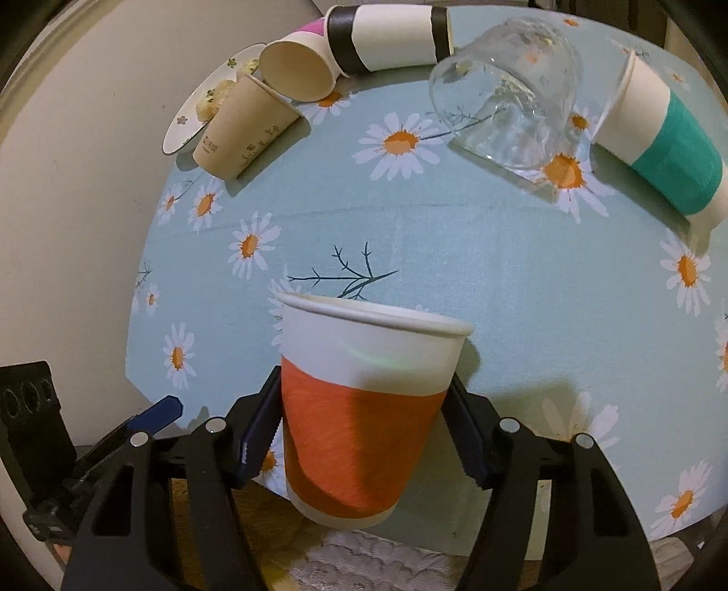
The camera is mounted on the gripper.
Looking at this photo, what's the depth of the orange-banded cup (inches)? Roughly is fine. approximately 3 inches
